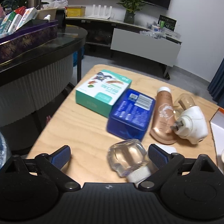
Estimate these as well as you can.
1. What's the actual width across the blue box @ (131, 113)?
5.8 centimetres
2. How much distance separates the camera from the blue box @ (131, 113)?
18.2 centimetres
